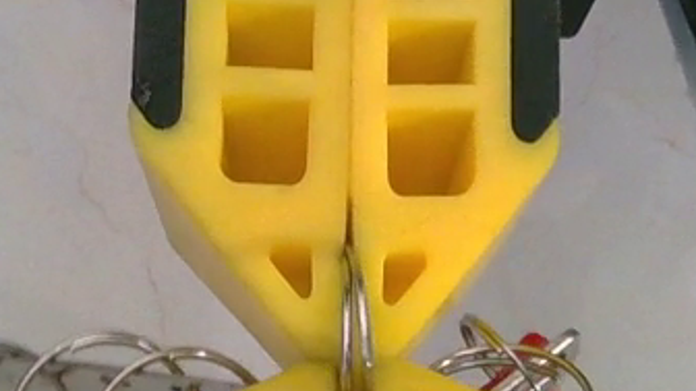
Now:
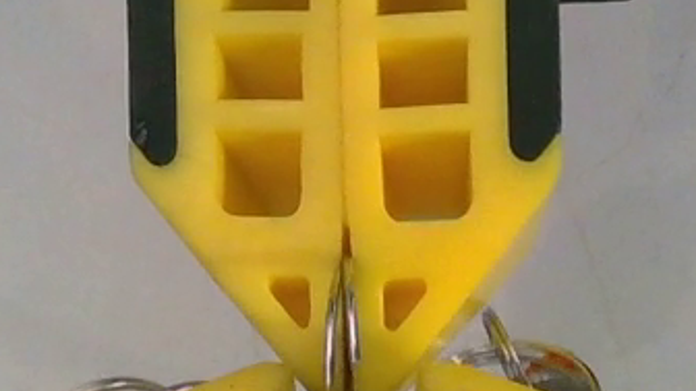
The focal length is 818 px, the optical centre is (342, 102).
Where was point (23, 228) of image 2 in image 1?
out of view
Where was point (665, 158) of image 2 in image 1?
[572, 167]
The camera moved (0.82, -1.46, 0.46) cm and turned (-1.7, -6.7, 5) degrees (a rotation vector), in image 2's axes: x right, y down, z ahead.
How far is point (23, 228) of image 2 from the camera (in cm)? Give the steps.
Match in image 1: out of view, so can't triangulate
Depth by eye ≈ 38.3 cm
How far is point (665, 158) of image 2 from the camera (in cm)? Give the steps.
Match in image 1: (572, 167)
Lens distortion: small
With the camera's turn undone = (572, 167) rotated by (1.7, 6.7, -5) degrees = (683, 119)
Disparity in y = 119 − 158 = -39 px
Pixels from centre = 119 − 102 = 17 px
Depth = (focal length × move down − pixels from centre × move ahead) / disparity = (818 × (-1.46) − 17 × 0.46) / (-39) = (-1194.28 − 7.82) / (-39) = -1202.1 / (-39) = 30.8 cm
